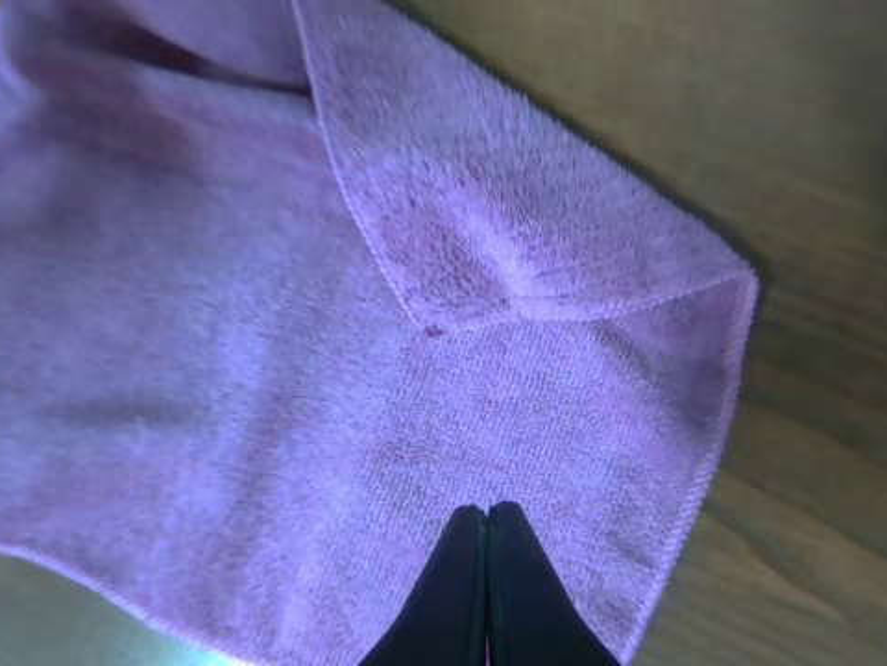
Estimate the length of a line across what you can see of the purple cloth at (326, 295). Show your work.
True size ~ 22.6 cm
Edge pixels: (175, 633), (441, 43)
Size in the image = sqrt((441 - 175)**2 + (633 - 43)**2) = 647 px
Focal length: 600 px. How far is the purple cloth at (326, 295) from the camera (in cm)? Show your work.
Depth = focal length * true size / size in the image = 600 * 22.6 / 647 = 21.0 cm
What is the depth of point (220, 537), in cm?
20.5
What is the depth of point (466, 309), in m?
0.201
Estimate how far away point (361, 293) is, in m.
0.211
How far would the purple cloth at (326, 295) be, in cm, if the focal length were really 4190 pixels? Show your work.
Depth = focal length * true size / size in the image = 4190 * 22.6 / 647 = 146.4 cm
